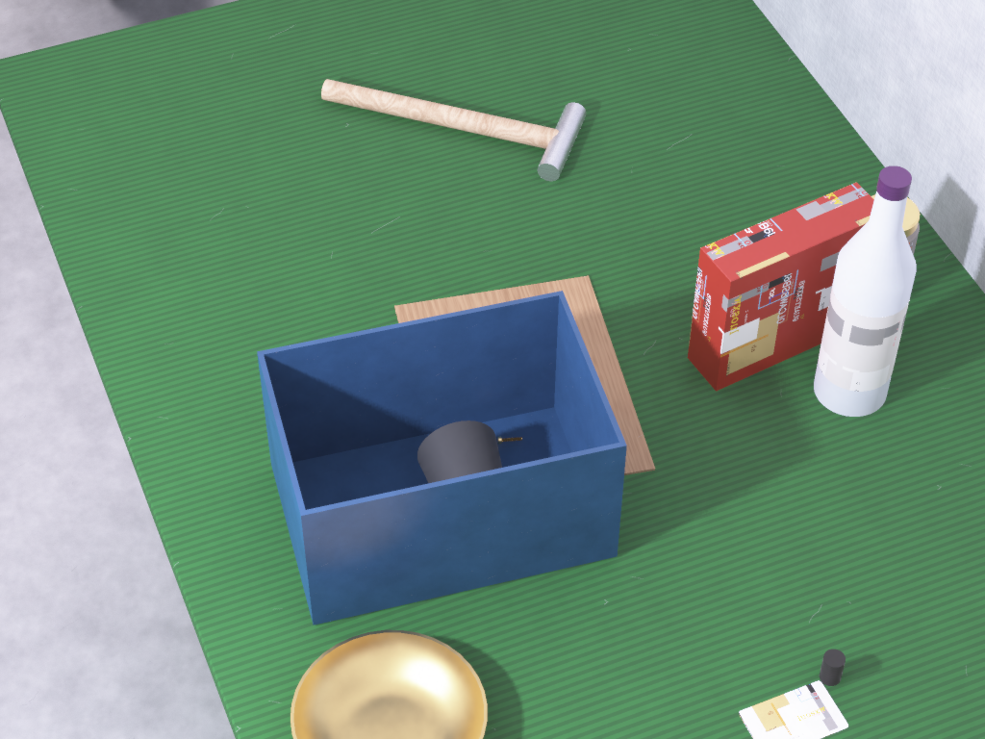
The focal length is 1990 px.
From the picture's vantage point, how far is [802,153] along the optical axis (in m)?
2.305

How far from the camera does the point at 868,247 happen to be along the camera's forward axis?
1890 millimetres

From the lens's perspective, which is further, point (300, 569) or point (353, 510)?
point (300, 569)

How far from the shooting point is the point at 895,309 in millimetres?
1927

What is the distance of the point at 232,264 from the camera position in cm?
218.3

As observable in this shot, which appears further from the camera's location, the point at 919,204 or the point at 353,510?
the point at 919,204

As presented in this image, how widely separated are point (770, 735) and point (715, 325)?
432mm

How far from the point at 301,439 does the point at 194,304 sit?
258 mm

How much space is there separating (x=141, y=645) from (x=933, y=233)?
1.157m

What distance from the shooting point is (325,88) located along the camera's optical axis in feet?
7.685

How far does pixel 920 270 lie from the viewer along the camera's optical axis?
2181 mm

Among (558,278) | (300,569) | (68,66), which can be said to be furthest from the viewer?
(68,66)

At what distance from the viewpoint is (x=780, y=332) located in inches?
80.71

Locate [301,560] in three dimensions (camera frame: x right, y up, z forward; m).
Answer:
(-0.177, -0.177, 1.844)

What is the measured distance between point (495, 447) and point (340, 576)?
0.212m

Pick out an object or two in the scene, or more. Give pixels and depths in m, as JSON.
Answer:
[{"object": "bottle", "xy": [868, 305], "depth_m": 1.919}, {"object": "hammer", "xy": [470, 121], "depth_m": 2.307}]

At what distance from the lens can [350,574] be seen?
182.4cm

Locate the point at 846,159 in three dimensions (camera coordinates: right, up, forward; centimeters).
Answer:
(41.0, 24.3, 229.9)
